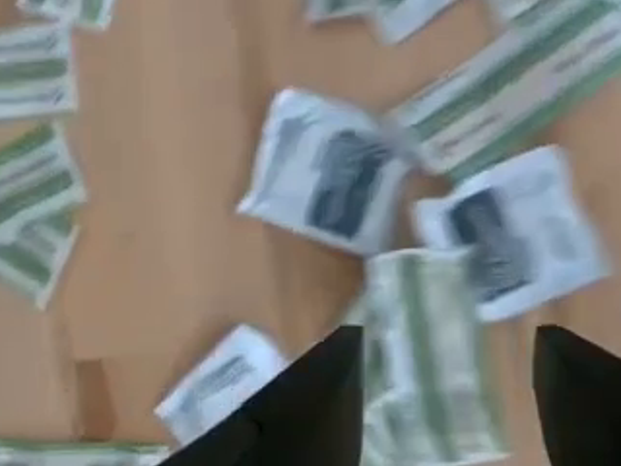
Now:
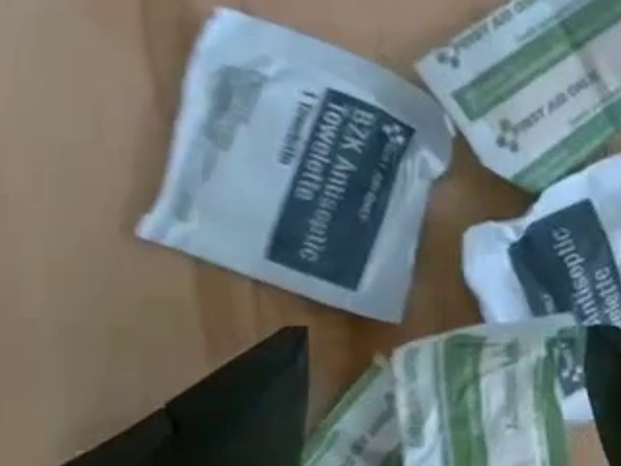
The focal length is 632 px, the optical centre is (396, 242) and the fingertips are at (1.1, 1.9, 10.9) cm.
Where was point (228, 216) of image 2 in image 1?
[284, 200]
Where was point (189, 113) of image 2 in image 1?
[265, 145]
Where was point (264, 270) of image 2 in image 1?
[304, 230]
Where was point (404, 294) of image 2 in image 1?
[380, 240]
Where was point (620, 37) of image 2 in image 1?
[511, 92]
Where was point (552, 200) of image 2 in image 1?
[469, 186]
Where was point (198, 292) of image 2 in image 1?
[268, 243]
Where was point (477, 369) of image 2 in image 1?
[423, 280]
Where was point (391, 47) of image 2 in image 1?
[375, 104]
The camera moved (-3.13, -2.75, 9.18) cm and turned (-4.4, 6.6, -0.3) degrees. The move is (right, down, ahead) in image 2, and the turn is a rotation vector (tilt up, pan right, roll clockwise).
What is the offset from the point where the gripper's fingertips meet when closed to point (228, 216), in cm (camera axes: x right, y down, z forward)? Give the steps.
Same point in image 1: (284, 200)
Lens distortion: small
With the camera's turn undone = (284, 200) rotated by (4.4, -6.6, 0.3) degrees = (206, 148)
Shift in y = 148 - 216 = -68 px
Pixels from centre = 148 - 242 = -94 px
Depth = (focal length · move down - pixels from centre · move ahead) / shift = (632 · (-2.75) - (-94) · 9.18) / (-68) = (-1738 - (-862.92)) / (-68) = -875.08 / (-68) = 12.9 cm
Right of the camera = (x - centre x) · depth / focal length = (228 - 396) · 12.9 / 632 = -3.4 cm
Down from the camera = (y - centre y) · depth / focal length = (216 - 242) · 12.9 / 632 = -0.5 cm
Offset = (right, down, depth) - fingertips = (-3.4, -0.5, 12.9) - (1.1, 1.9, 10.9) = (-4.5, -2.4, 2.0) cm
Between the fingers? no
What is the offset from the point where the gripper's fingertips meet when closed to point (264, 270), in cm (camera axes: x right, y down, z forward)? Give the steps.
Same point in image 1: (304, 230)
Lens distortion: small
With the camera's turn undone = (304, 230) rotated by (4.4, -6.6, 0.3) degrees = (228, 180)
Shift in y = 180 - 270 = -90 px
Pixels from centre = 180 - 242 = -62 px
Depth = (focal length · move down - pixels from centre · move ahead) / shift = (632 · (-2.75) - (-62) · 9.18) / (-90) = (-1738 - (-569.16)) / (-90) = -1168.84 / (-90) = 13.0 cm
Right of the camera = (x - centre x) · depth / focal length = (264 - 396) · 13.0 / 632 = -2.7 cm
Down from the camera = (y - centre y) · depth / focal length = (270 - 242) · 13.0 / 632 = 0.6 cm
Offset = (right, down, depth) - fingertips = (-2.7, 0.6, 13.0) - (1.1, 1.9, 10.9) = (-3.8, -1.3, 2.1) cm
Between the fingers? no
